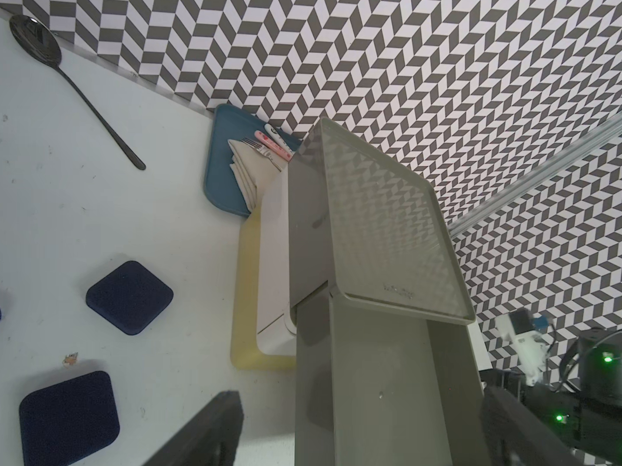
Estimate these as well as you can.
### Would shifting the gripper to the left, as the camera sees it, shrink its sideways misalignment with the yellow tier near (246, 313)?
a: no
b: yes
b

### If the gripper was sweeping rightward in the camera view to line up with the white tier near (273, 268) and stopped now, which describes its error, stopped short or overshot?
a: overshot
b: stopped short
a

